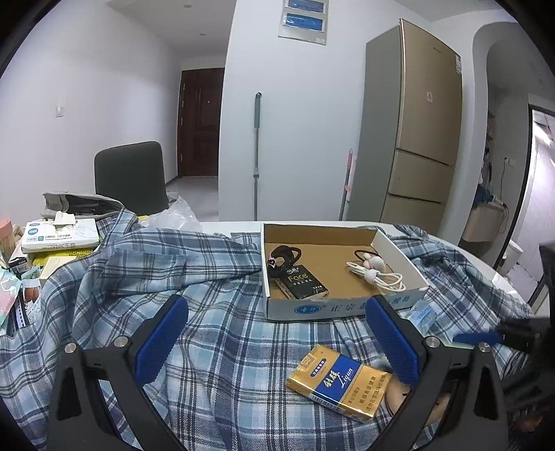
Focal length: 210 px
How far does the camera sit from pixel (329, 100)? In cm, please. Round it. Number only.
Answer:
119
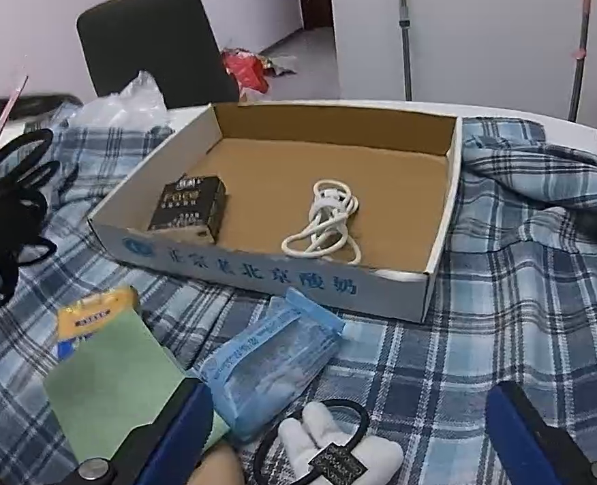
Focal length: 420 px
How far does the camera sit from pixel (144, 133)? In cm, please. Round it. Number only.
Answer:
41
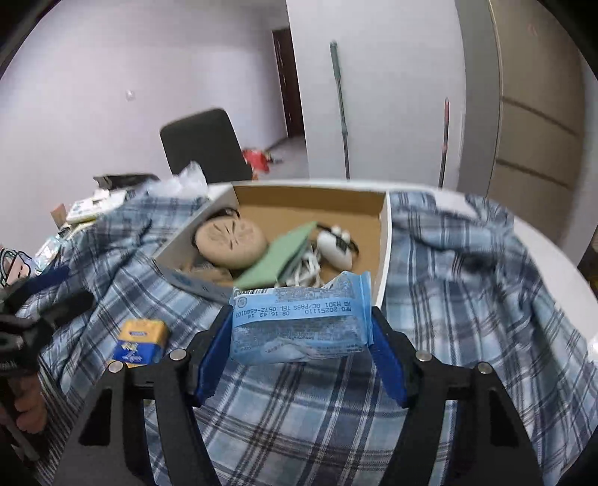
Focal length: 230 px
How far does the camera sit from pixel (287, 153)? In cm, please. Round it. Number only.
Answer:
314
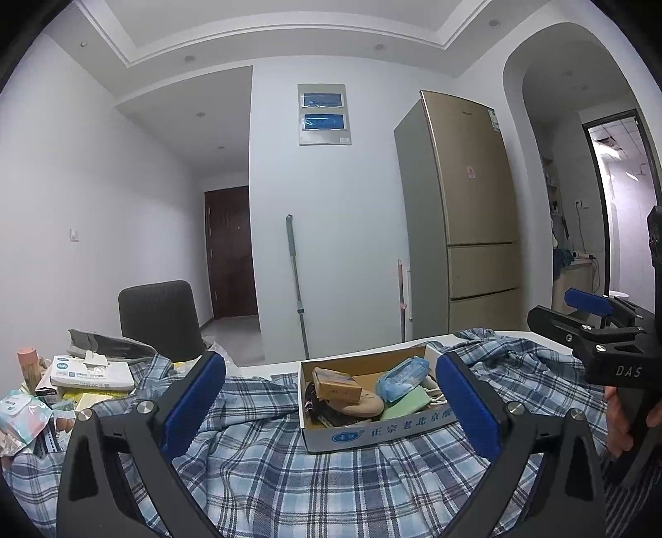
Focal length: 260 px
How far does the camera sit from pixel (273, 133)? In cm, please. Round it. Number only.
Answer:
138
